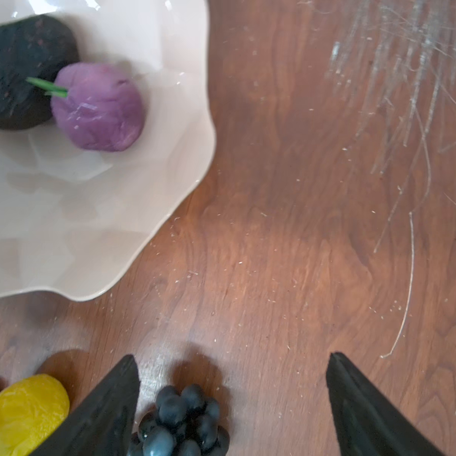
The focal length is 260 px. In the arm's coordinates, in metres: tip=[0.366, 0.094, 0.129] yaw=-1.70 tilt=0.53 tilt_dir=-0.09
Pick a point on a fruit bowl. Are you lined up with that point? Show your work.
Fruit bowl: pixel (20, 212)
Where the gripper would land: (233, 295)
Offset right in the image ≈ -0.168 m
Offset up in the image ≈ 0.064 m
Image right, in the arm's axes = (cos(yaw), sin(yaw)) = (cos(-1.70), sin(-1.70)) = (-0.129, -0.992)
Image up, in the arm's axes = (-sin(yaw), cos(yaw)) = (0.992, -0.129)
Move = offset right · image right + offset up · image up = -0.168 · (-0.129, -0.992) + 0.064 · (0.992, -0.129) = (0.085, 0.158) m
Goal = tip + move = (0.366, 0.094) + (0.085, 0.158) = (0.451, 0.252) m
Distance to move = √(0.085² + 0.158²) = 0.179 m
Lined up (within 0.02 m)? 0.179 ≥ 0.02, so no
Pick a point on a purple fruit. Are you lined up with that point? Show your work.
Purple fruit: pixel (99, 114)
Where the gripper would land: (233, 295)
Offset right in the image ≈ -0.087 m
Offset up in the image ≈ 0.121 m
Image right, in the arm's axes = (cos(yaw), sin(yaw)) = (cos(-1.70), sin(-1.70)) = (-0.129, -0.992)
Image up, in the arm's axes = (-sin(yaw), cos(yaw)) = (0.992, -0.129)
Move = offset right · image right + offset up · image up = -0.087 · (-0.129, -0.992) + 0.121 · (0.992, -0.129) = (0.131, 0.071) m
Goal = tip + move = (0.366, 0.094) + (0.131, 0.071) = (0.497, 0.165) m
Distance to move = √(0.131² + 0.071²) = 0.149 m
Lined up (within 0.02 m)? 0.149 ≥ 0.02, so no
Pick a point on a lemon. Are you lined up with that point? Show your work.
Lemon: pixel (25, 412)
Where the gripper would land: (233, 295)
Offset right in the image ≈ -0.145 m
Offset up in the image ≈ -0.069 m
Image right, in the arm's axes = (cos(yaw), sin(yaw)) = (cos(-1.70), sin(-1.70)) = (-0.129, -0.992)
Image up, in the arm's axes = (-sin(yaw), cos(yaw)) = (0.992, -0.129)
Move = offset right · image right + offset up · image up = -0.145 · (-0.129, -0.992) + (-0.069) · (0.992, -0.129) = (-0.050, 0.153) m
Goal = tip + move = (0.366, 0.094) + (-0.050, 0.153) = (0.316, 0.247) m
Distance to move = √((-0.050)² + 0.153²) = 0.161 m
Lined up (within 0.02 m)? 0.161 ≥ 0.02, so no
